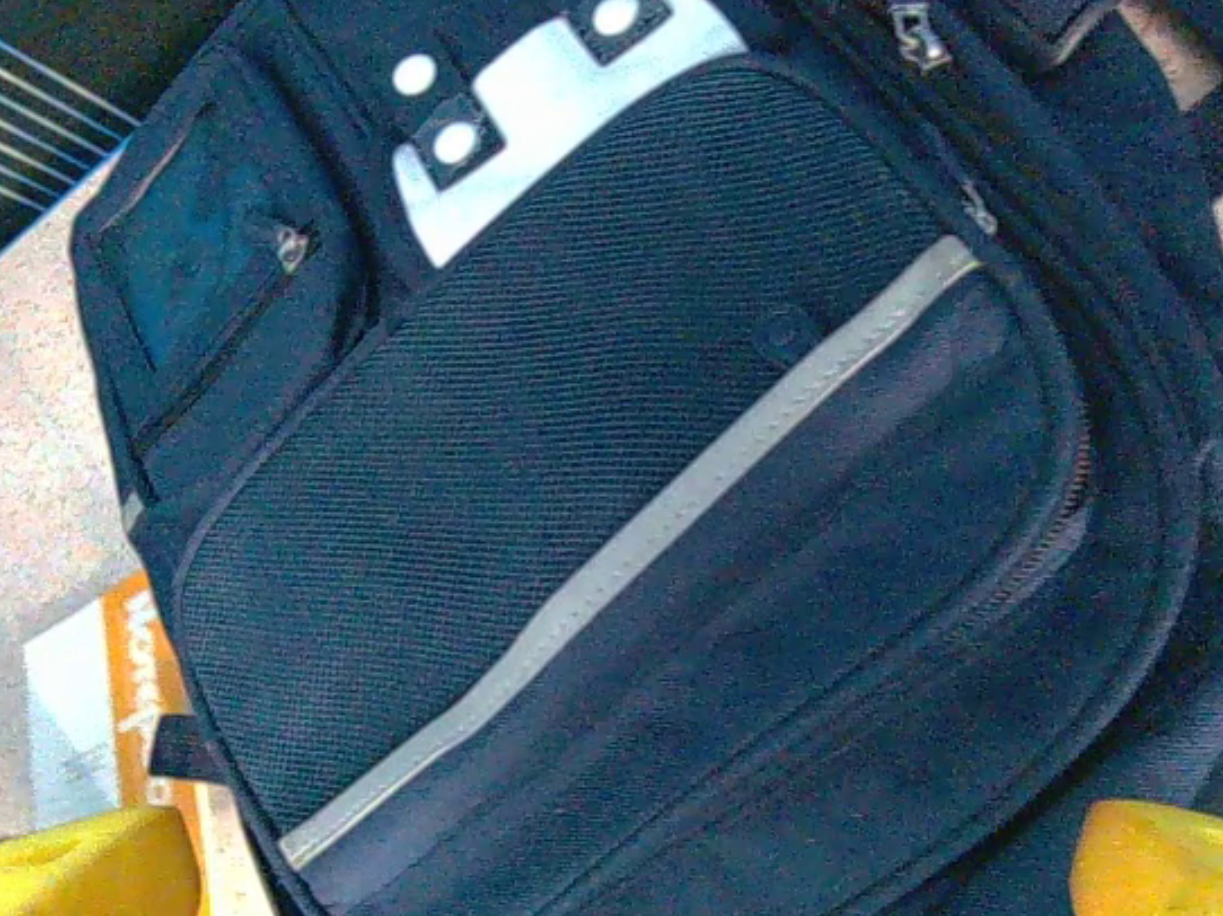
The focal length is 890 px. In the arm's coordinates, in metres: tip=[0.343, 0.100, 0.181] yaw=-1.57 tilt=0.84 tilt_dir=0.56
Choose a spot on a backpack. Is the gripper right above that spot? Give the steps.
Backpack: at (698, 418)
Going straight down, the gripper lands at: (883, 791)
Gap right in the picture ≈ -0.034 m
Gap up in the picture ≈ 0.081 m
Picture right, in the arm's axes = (cos(yaw), sin(yaw)) = (cos(-1.57), sin(-1.57)) = (0.001, -1.000)
Picture up, in the arm's axes = (-sin(yaw), cos(yaw)) = (1.000, 0.001)
Move = gap right × picture right + gap up × picture up = -0.034 × (0.001, -1.000) + 0.081 × (1.000, 0.001) = (0.081, 0.034) m
Goal = tip + move = (0.343, 0.100) + (0.081, 0.034) = (0.424, 0.134) m
Length of the move = √(0.081² + 0.034²) = 0.088 m
Lined up (within 0.02 m)? 0.088 ≥ 0.02, so no
